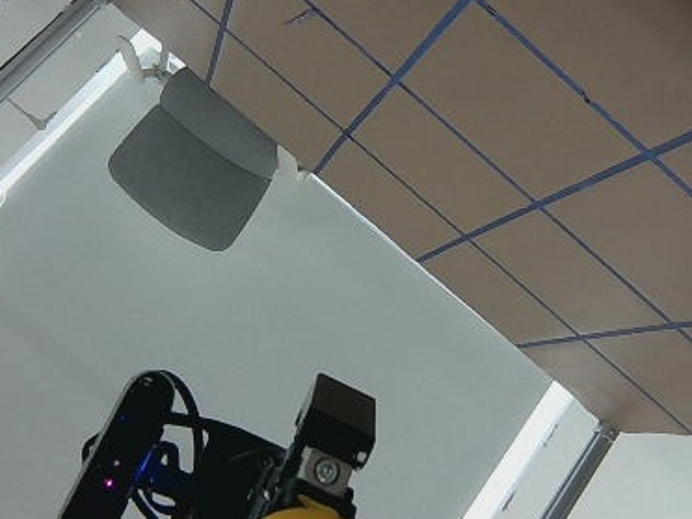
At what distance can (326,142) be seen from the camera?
4.417 ft

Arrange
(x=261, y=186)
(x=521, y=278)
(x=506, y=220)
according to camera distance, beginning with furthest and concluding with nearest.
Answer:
(x=261, y=186) → (x=521, y=278) → (x=506, y=220)

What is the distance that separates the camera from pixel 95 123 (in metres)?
2.540

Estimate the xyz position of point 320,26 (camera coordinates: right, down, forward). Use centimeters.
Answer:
(-3.1, -28.7, 105.8)

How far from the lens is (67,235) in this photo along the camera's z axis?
98.34 inches

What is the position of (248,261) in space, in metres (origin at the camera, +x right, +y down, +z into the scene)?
(-0.294, 0.005, 2.619)

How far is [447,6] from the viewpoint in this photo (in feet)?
2.828

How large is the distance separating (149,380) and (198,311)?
2.107 metres

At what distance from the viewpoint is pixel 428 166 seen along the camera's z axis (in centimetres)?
119.1

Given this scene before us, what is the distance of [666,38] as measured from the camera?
0.707 metres

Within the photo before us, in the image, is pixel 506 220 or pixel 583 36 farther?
pixel 506 220

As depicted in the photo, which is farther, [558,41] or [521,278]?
[521,278]

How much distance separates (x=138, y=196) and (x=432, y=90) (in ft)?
4.746

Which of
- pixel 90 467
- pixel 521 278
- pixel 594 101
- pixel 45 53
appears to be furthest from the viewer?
pixel 45 53

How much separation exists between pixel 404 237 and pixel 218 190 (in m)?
1.008

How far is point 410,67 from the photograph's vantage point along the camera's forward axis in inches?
39.50

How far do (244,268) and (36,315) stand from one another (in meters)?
0.600

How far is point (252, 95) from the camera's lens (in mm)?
1378

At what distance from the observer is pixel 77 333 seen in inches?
97.59

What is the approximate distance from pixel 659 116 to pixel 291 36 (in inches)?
20.35

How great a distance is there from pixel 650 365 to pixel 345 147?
555 millimetres

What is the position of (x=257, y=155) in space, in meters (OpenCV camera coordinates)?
(-0.237, -0.281, 2.325)
